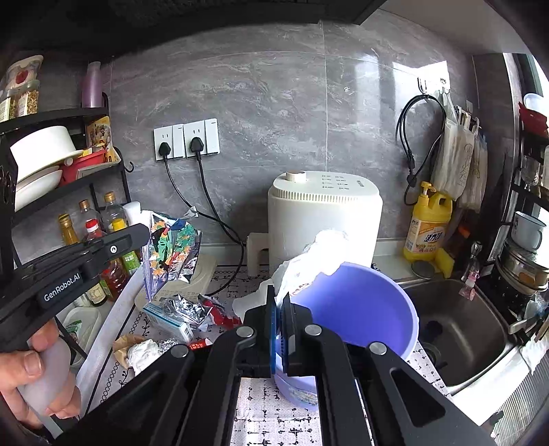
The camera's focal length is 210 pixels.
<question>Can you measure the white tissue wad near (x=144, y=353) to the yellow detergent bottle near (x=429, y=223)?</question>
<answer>approx 29.0 inches</answer>
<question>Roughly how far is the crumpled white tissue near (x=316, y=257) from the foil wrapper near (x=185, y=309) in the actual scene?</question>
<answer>Roughly 11.1 inches in a straight line.</answer>
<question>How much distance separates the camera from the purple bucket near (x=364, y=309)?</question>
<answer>I'd estimate 11.3 inches.</answer>
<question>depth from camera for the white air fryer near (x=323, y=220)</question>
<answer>Maybe 12.0 inches.</answer>
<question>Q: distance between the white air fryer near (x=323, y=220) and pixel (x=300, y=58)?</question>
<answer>That's roughly 15.8 inches.</answer>
